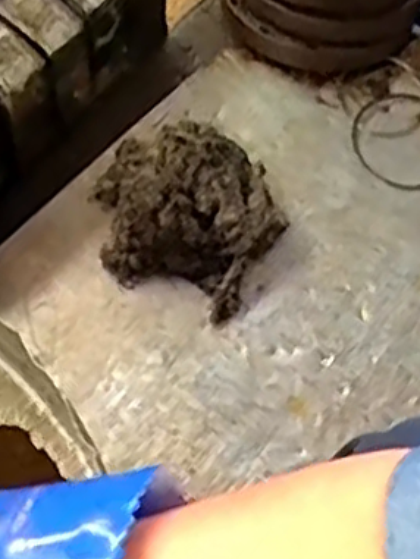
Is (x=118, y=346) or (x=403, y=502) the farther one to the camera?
(x=118, y=346)

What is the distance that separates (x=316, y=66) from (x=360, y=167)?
0.439ft

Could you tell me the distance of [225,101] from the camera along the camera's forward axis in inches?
39.06

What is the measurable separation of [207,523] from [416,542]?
73mm

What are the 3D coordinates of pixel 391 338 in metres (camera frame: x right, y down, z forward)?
(0.183, 0.059, 0.889)

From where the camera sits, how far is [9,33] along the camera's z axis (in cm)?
89.3

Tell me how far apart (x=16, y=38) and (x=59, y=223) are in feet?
0.64

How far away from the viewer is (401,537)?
0.935 ft

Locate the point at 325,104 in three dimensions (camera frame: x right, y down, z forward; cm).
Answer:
(13.2, -20.0, 99.6)

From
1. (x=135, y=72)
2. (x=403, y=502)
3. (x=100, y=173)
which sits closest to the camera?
(x=403, y=502)

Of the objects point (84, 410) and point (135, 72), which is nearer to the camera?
point (84, 410)

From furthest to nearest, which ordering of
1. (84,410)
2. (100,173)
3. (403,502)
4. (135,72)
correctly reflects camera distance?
(135,72) > (100,173) > (84,410) > (403,502)

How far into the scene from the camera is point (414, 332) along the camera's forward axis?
2.927 ft

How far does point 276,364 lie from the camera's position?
87.6cm

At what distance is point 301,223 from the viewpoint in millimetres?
942

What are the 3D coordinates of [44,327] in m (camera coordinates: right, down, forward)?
(-0.164, 0.048, 0.875)

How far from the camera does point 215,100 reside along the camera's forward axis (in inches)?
39.02

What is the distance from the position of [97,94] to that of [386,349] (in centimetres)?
43.9

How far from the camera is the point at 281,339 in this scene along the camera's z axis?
886 millimetres

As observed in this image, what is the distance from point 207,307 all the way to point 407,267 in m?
0.21

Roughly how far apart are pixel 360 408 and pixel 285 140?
315mm

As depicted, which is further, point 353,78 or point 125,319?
point 353,78

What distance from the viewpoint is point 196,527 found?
0.31 meters
